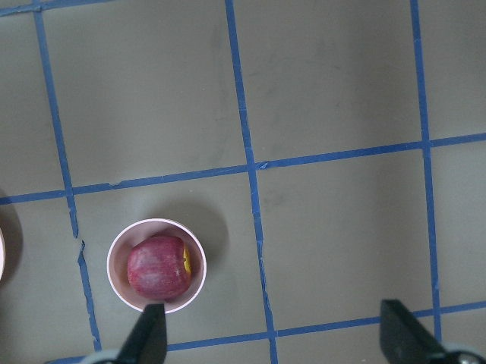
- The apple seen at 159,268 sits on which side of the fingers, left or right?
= left
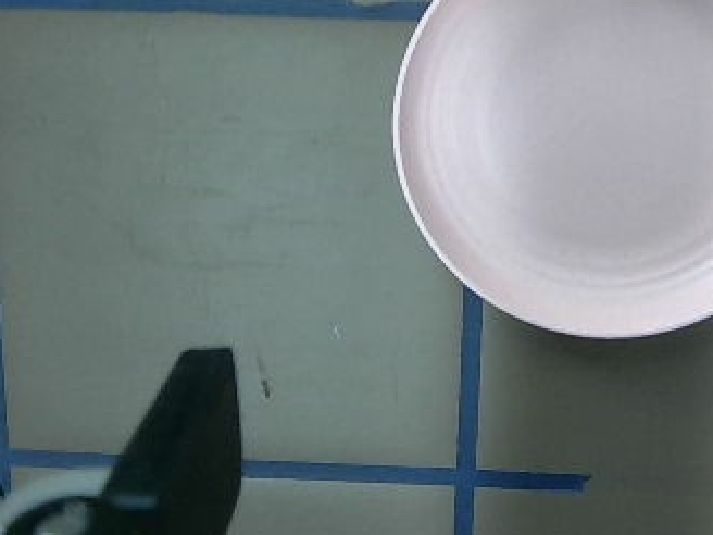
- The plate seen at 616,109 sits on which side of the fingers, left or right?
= right
